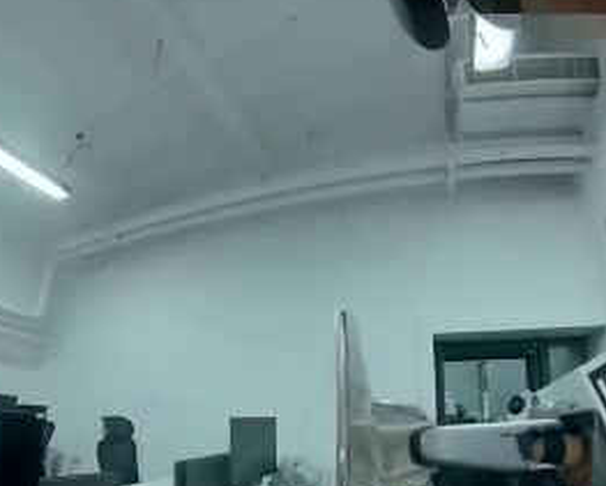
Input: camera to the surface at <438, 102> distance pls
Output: 2.65 metres
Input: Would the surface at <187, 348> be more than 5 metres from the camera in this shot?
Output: no
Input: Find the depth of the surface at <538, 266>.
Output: 2.20 metres
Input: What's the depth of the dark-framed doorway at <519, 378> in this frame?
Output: 2.17 metres
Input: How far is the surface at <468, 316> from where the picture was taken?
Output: 2.18 metres
